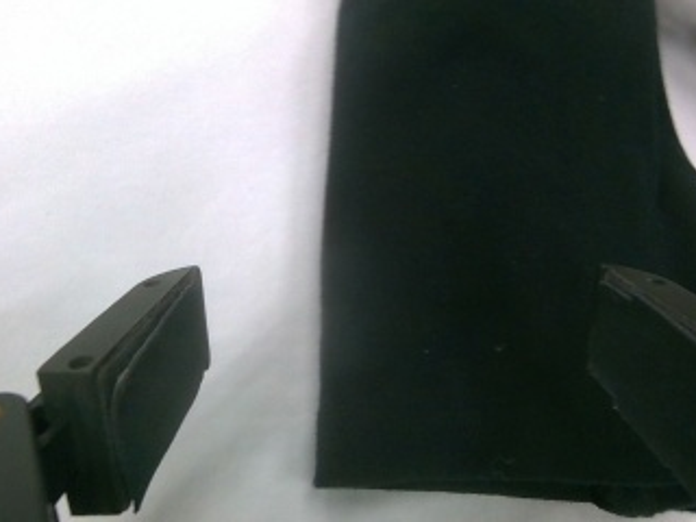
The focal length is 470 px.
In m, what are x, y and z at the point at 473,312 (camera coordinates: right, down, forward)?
(0.043, 0.017, 0.160)

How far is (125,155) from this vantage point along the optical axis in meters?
0.16

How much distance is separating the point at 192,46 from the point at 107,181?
70mm

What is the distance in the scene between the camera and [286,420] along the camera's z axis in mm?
139

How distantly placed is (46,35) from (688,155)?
288 mm

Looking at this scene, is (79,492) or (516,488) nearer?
(79,492)

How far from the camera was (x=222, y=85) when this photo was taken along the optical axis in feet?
0.60

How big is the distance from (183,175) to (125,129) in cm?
2.7

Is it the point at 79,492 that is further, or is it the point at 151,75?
the point at 151,75

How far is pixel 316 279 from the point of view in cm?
15.9

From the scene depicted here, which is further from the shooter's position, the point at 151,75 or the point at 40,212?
the point at 151,75

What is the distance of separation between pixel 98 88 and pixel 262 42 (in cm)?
6.7

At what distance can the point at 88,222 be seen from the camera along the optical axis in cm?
15.0

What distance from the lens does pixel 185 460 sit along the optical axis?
0.422 feet

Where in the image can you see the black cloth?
(488,218)

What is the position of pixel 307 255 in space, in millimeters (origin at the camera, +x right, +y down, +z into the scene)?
(-14, -2, 163)

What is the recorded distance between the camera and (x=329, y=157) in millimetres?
176

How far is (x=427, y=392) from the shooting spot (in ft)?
0.46
